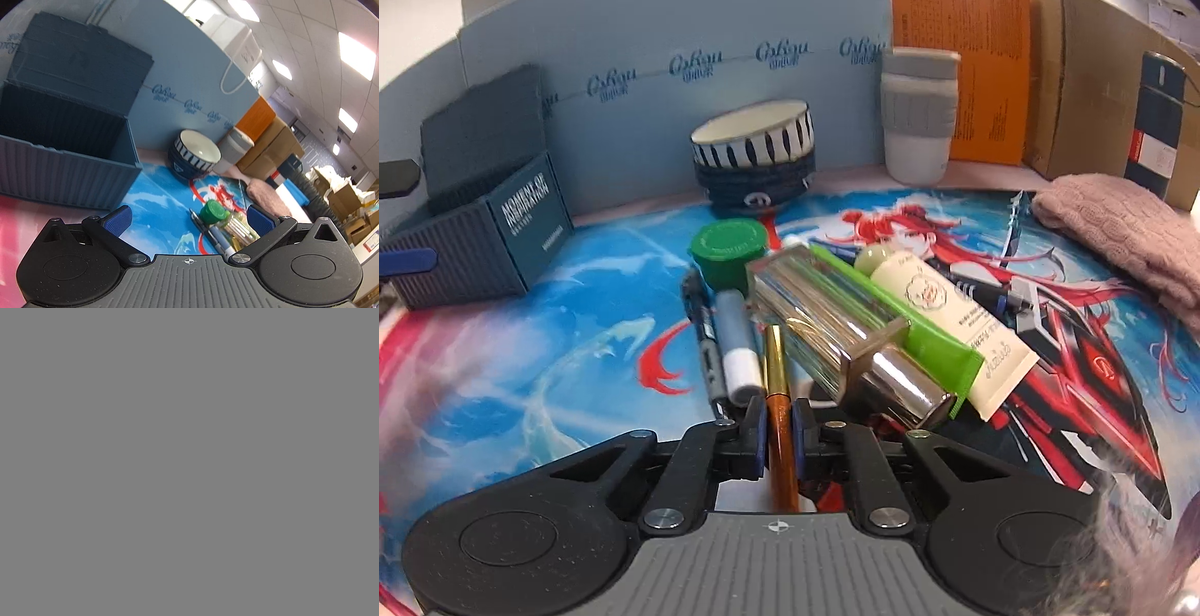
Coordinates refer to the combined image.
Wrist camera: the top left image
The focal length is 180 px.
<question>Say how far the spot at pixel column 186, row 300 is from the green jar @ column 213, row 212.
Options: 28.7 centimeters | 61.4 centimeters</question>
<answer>28.7 centimeters</answer>
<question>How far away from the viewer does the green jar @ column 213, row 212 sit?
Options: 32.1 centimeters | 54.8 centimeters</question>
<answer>32.1 centimeters</answer>
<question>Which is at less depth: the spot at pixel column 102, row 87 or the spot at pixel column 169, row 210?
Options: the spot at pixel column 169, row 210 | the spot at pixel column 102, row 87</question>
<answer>the spot at pixel column 102, row 87</answer>
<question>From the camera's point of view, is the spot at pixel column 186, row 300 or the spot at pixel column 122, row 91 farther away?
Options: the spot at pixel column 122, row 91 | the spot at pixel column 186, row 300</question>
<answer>the spot at pixel column 122, row 91</answer>
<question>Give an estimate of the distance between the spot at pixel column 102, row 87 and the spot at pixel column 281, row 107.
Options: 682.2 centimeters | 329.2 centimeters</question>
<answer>682.2 centimeters</answer>
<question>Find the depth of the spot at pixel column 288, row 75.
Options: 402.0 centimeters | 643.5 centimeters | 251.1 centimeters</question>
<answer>402.0 centimeters</answer>
